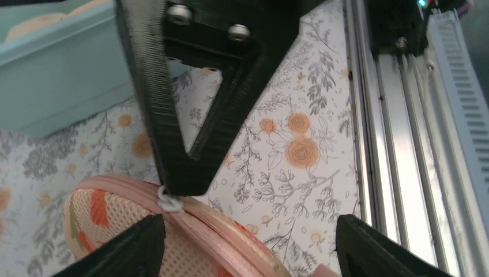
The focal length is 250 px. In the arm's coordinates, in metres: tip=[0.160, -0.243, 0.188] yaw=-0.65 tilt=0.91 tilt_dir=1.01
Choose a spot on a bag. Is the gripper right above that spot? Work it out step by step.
Bag: at (213, 248)
Going straight down, the gripper lands at: (251, 229)
Error right in the picture ≈ -0.013 m
Error up in the picture ≈ -0.007 m
Picture right, in the arm's axes = (cos(yaw), sin(yaw)) = (cos(-0.65), sin(-0.65)) = (0.796, -0.605)
Picture up, in the arm's axes = (-sin(yaw), cos(yaw)) = (0.605, 0.796)
Move = error right * picture right + error up * picture up = -0.013 * (0.796, -0.605) + (-0.007) * (0.605, 0.796) = (-0.015, 0.002) m
New position = tip + move = (0.160, -0.243) + (-0.015, 0.002) = (0.145, -0.241) m
Distance to move = sqrt((-0.015)^2 + 0.002^2) = 0.015 m
Lined up (within 0.02 m)? 0.015 < 0.02, so yes
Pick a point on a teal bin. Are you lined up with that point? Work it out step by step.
Teal bin: at (65, 79)
Going straight down, the gripper lands at: (251, 229)
Error right in the picture ≈ -0.222 m
Error up in the picture ≈ 0.176 m
Picture right, in the arm's axes = (cos(yaw), sin(yaw)) = (cos(-0.65), sin(-0.65)) = (0.796, -0.605)
Picture up, in the arm's axes = (-sin(yaw), cos(yaw)) = (0.605, 0.796)
Move = error right * picture right + error up * picture up = -0.222 * (0.796, -0.605) + 0.176 * (0.605, 0.796) = (-0.070, 0.274) m
New position = tip + move = (0.160, -0.243) + (-0.070, 0.274) = (0.090, 0.031) m
Distance to move = sqrt((-0.070)^2 + 0.274^2) = 0.283 m
Lined up (within 0.02 m)? 0.283 >= 0.02, so no
